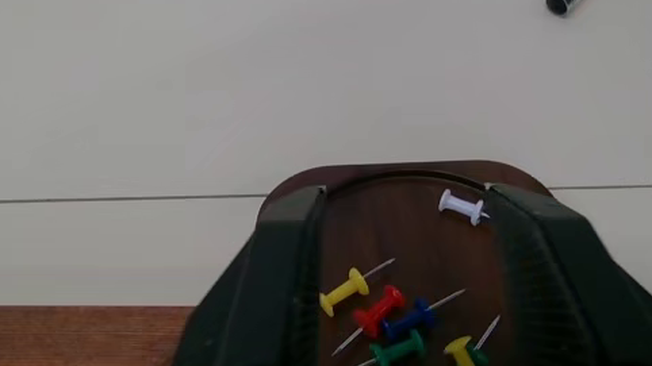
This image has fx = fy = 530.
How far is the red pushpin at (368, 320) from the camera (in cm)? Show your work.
Physical span ≈ 2.3 cm
Endpoints: (344, 348), (396, 288)
Apparent span = √((396 - 344)² + (348 - 288)²) = 79 px
Distance = focal length × physical span / apparent span = 530 × 2.3 / 79 = 15.4 cm
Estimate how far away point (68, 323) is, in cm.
14.0
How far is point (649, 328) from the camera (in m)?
0.060
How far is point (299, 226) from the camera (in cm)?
7.4
